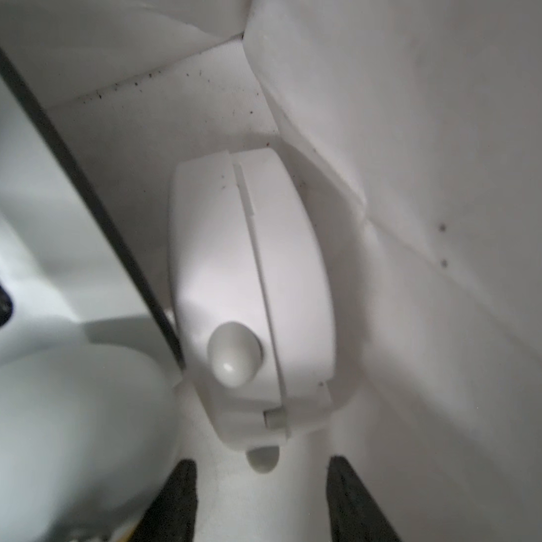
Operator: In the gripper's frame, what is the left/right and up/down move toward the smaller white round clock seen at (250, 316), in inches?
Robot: Left: 0.1 in, then up: 1.4 in.
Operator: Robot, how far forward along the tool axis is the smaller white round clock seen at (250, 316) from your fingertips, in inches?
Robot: ~0.9 in.
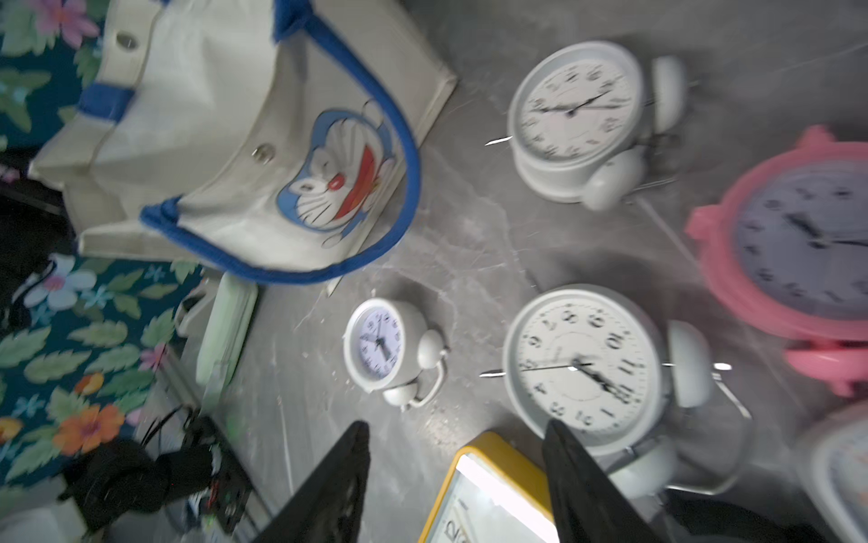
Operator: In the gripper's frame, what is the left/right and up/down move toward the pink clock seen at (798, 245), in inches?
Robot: Right: 7.9 in, then up: 0.8 in.
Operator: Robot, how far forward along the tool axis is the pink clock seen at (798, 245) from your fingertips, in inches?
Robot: ~3.9 in.
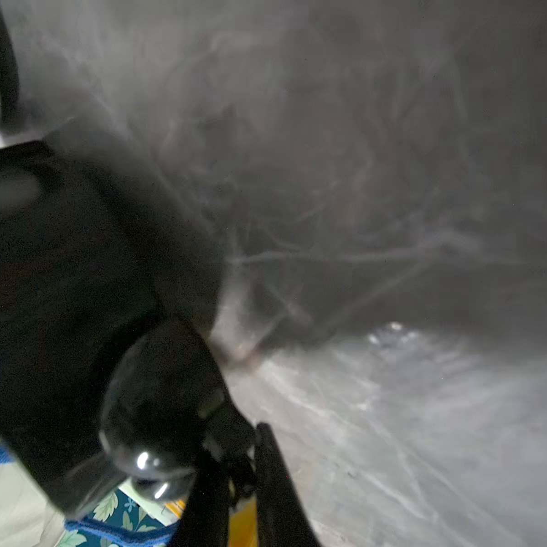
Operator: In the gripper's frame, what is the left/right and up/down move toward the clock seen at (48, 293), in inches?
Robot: Left: 2.0 in, then up: 1.8 in.
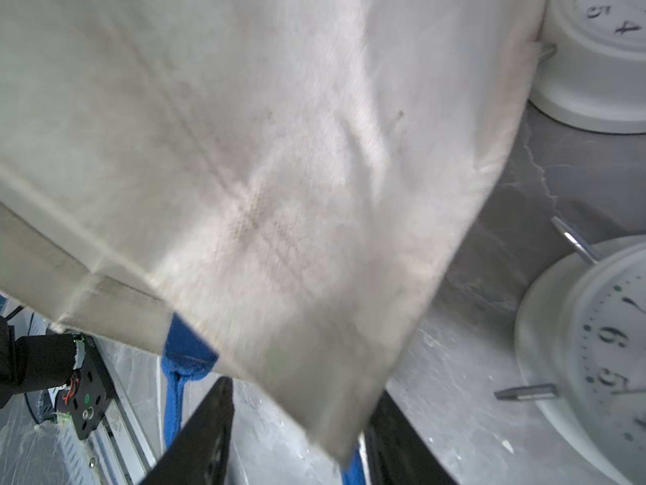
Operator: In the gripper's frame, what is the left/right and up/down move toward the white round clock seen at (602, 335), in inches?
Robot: Right: 5.3 in, then up: 0.0 in.
